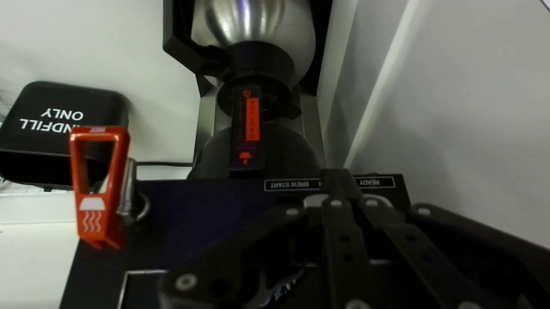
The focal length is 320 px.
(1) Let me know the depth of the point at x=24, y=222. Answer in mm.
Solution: 779 millimeters
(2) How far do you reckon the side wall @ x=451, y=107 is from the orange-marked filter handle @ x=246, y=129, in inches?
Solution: 7.1 inches
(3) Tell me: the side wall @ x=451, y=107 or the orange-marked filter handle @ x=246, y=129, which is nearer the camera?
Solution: the orange-marked filter handle
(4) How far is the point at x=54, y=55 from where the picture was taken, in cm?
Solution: 54.8 centimeters
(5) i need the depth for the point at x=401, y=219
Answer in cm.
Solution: 11.9 centimeters
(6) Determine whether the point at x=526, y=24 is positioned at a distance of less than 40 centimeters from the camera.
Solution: yes
